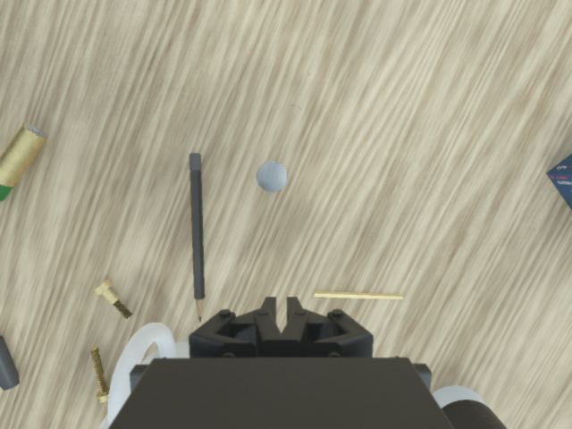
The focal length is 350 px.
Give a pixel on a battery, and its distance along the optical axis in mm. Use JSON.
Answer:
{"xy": [19, 156], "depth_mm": 208}

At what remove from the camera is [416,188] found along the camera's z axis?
0.755 ft

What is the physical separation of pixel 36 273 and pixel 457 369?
0.298 meters

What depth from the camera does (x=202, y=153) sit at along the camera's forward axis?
0.733ft

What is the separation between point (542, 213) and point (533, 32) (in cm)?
11.5

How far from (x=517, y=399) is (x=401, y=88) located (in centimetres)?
23.7

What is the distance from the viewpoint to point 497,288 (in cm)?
24.2

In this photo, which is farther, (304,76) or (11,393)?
(11,393)

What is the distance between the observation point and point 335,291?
24.0 cm

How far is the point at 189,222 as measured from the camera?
23.0 centimetres

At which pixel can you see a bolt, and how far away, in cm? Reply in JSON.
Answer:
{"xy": [112, 298], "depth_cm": 22.8}

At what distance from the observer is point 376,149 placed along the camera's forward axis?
0.740 ft

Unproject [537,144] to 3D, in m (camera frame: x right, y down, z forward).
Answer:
(0.163, -0.046, 0.228)

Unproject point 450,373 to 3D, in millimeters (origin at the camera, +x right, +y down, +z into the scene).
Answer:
(117, 114, 251)

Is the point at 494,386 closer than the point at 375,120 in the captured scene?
No

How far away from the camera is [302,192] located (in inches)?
9.01

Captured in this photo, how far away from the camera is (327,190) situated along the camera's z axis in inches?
9.01

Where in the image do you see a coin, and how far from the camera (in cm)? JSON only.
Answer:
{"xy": [272, 176], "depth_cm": 22.5}

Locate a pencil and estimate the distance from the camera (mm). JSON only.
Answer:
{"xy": [197, 231], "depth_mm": 224}

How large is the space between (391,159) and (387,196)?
24mm
